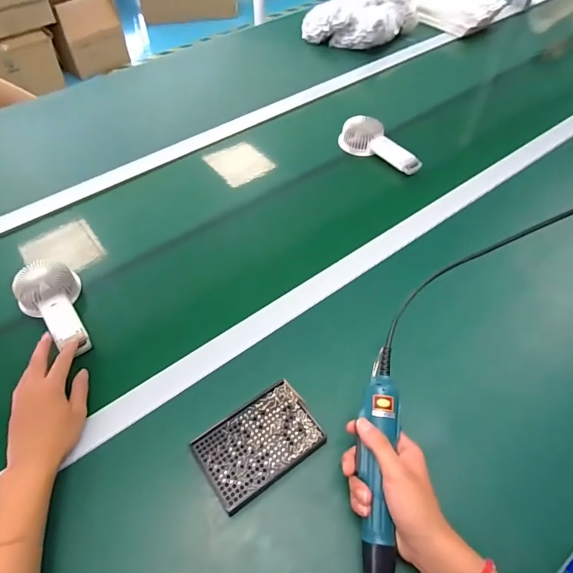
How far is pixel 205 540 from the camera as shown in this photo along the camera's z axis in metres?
0.438

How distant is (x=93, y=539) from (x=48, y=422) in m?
0.139

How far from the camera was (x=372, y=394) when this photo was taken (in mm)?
448

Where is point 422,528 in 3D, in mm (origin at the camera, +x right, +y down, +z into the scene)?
(121, 217, 372)

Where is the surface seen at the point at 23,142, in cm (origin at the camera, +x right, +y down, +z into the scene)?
(-67.6, -36.9, 104.8)

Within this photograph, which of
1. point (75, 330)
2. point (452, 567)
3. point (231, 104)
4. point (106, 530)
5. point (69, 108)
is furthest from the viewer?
point (231, 104)

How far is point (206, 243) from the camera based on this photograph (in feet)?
2.954

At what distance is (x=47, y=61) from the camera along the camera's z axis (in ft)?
6.699

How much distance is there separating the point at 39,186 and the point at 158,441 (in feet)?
3.132

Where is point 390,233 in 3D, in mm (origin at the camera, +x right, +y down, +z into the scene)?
(173, -88, 700)

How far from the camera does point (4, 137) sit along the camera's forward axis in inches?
40.45

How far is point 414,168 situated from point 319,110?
417 millimetres

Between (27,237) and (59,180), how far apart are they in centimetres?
46.5

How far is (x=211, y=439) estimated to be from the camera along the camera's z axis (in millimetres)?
478

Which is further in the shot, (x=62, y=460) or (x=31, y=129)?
(x=31, y=129)

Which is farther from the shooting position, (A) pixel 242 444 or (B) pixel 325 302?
(B) pixel 325 302

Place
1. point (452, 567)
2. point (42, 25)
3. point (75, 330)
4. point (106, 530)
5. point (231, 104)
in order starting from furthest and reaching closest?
1. point (42, 25)
2. point (231, 104)
3. point (75, 330)
4. point (106, 530)
5. point (452, 567)

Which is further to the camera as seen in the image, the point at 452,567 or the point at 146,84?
the point at 146,84

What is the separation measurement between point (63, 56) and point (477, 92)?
2039 mm

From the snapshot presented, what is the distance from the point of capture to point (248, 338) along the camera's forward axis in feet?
1.911

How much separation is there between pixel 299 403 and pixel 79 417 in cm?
26.9

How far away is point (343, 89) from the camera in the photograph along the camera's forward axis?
42.81 inches

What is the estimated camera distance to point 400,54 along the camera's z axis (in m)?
1.114
